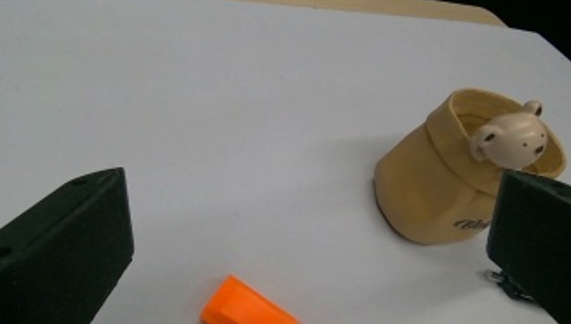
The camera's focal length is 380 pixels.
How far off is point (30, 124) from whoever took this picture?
around 21.1 centimetres
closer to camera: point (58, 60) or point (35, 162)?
point (35, 162)
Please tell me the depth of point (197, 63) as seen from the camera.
around 28.8 centimetres
